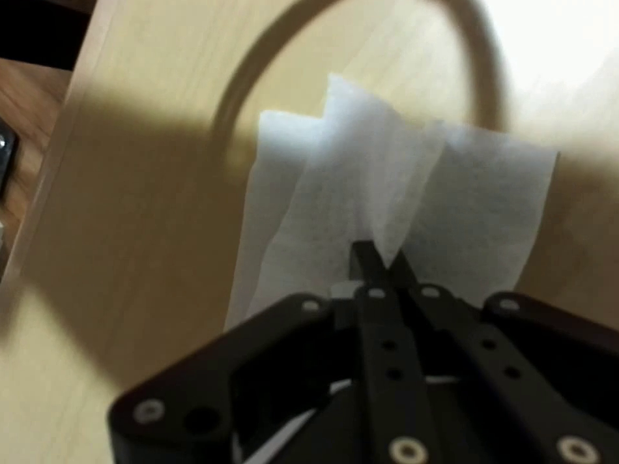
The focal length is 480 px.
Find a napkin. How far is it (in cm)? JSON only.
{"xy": [343, 190], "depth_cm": 17.8}
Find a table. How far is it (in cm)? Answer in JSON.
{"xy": [160, 247], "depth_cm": 23.8}
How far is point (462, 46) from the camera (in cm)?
15.9
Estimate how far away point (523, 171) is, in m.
0.154
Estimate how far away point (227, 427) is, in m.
0.087
